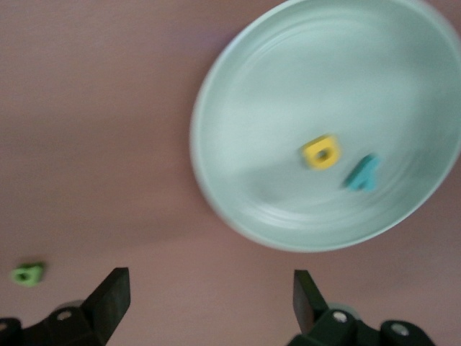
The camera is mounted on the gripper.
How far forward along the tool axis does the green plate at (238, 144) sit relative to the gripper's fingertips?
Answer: about 7.0 centimetres
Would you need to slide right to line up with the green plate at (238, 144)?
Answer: yes
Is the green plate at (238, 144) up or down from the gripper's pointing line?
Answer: up
